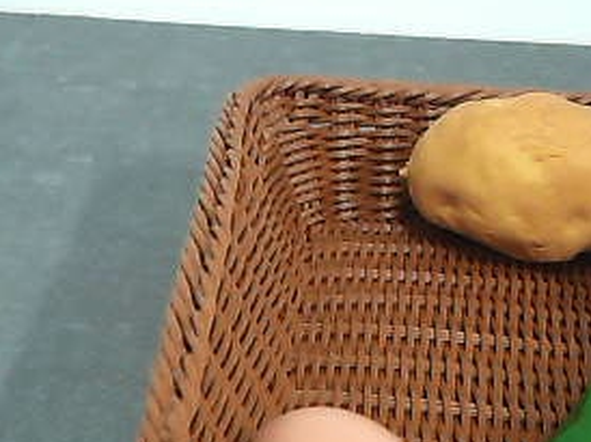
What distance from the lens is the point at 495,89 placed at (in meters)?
0.444

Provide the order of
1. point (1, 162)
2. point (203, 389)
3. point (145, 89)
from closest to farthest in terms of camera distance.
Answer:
point (203, 389) → point (1, 162) → point (145, 89)

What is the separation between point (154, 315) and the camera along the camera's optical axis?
0.379m

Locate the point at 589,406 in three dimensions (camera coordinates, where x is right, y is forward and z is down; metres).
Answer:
(0.086, 0.288, 0.054)

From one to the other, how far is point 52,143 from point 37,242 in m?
0.109

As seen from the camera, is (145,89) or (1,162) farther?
(145,89)

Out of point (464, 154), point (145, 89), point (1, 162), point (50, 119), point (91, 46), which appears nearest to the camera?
point (464, 154)

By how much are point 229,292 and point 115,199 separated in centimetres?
18.7

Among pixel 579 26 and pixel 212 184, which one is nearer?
pixel 212 184

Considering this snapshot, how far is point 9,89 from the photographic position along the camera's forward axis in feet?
1.920

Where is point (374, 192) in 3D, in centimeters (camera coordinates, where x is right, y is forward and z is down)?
(3.5, 44.6, -1.2)

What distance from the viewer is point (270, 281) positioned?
13.73 inches

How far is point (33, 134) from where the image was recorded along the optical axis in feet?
1.729

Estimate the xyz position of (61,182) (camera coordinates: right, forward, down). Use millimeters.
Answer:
(-115, 480, -19)

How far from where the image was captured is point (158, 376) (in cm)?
24.3

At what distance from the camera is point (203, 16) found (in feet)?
2.396

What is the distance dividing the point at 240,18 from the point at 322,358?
0.436 metres

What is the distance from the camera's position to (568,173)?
38.1 centimetres

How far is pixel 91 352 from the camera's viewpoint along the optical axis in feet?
1.163

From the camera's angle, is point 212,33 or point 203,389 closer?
point 203,389

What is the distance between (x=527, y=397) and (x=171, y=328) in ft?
0.451

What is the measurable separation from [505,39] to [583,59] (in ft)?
0.196

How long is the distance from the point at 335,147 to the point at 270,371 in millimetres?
152
